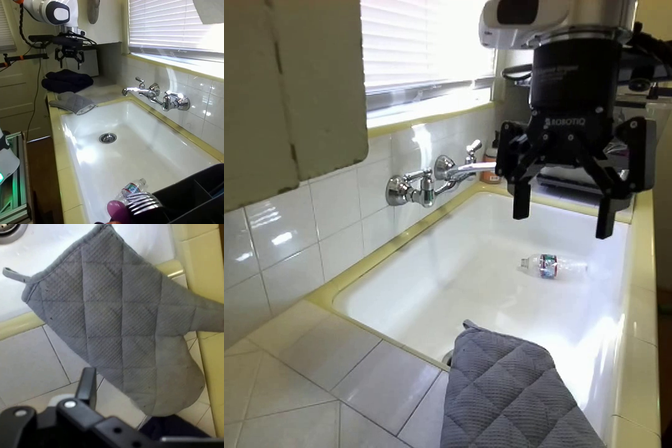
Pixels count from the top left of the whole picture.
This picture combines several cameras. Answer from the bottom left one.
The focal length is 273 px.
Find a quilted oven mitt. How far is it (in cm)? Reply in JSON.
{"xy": [120, 322], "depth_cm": 36.1}
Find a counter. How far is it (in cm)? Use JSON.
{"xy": [21, 367], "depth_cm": 40.8}
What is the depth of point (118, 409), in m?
0.471
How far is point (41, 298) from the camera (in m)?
0.334
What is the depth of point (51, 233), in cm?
49.7
